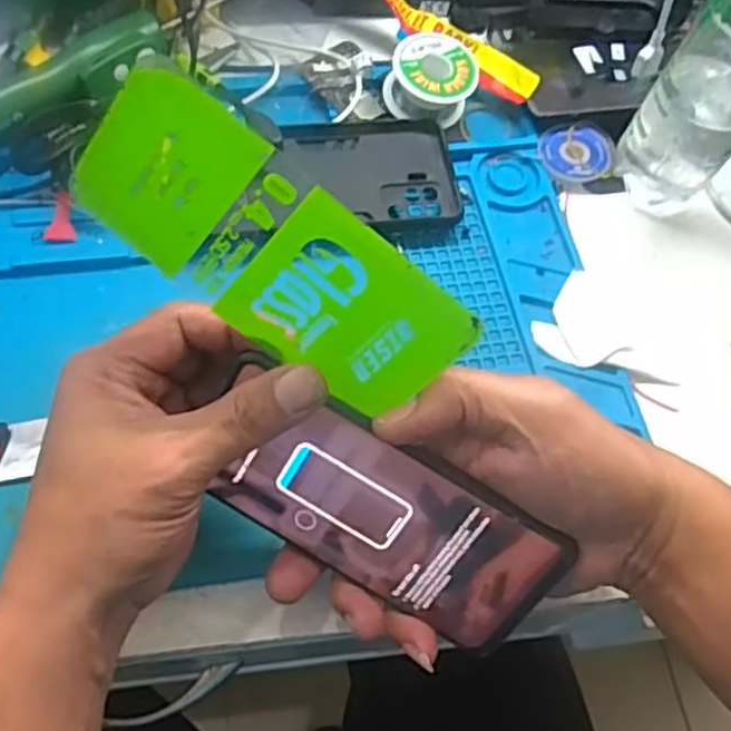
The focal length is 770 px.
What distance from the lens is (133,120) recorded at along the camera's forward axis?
0.261 meters

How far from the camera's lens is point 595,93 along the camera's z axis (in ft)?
1.711

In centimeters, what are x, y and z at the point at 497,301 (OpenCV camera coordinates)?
(7.6, -3.8, 45.6)

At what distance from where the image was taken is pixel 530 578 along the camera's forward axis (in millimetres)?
324

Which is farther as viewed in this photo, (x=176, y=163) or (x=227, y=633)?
(x=227, y=633)

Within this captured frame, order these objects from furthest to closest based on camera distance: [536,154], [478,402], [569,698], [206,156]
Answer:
[569,698] > [536,154] > [478,402] > [206,156]

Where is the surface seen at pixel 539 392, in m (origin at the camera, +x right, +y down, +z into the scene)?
(0.064, 0.010, 0.294)

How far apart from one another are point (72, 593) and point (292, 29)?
0.415m

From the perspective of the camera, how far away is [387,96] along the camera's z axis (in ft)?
1.631

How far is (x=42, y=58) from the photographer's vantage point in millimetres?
462

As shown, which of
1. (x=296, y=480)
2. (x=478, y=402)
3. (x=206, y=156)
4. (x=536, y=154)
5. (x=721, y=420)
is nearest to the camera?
(x=206, y=156)

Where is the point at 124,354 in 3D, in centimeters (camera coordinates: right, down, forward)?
(-9.6, -0.4, 29.9)

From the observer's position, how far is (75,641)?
27.9cm

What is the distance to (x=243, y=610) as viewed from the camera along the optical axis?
1.190 feet

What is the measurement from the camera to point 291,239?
0.275 metres

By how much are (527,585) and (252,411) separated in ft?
0.444

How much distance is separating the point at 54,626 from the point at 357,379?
0.476 ft

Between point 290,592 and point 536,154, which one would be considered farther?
point 536,154

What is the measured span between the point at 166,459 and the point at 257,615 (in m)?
0.122

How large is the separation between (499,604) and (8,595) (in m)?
0.197

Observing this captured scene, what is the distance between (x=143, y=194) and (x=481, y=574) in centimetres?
20.5

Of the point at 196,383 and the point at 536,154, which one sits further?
the point at 536,154

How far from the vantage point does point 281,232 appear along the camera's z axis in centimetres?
27.4
